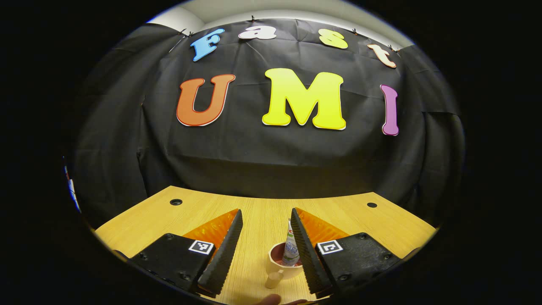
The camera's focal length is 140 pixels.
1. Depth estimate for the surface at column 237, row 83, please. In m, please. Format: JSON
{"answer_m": 0.500}
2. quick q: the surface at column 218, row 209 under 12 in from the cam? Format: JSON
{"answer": false}
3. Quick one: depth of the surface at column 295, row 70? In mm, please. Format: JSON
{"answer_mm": 483}
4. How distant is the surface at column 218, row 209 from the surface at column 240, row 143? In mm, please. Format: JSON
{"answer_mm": 289}
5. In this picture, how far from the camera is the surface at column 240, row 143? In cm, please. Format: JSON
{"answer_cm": 52.2}
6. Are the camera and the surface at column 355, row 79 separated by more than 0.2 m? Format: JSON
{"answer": true}
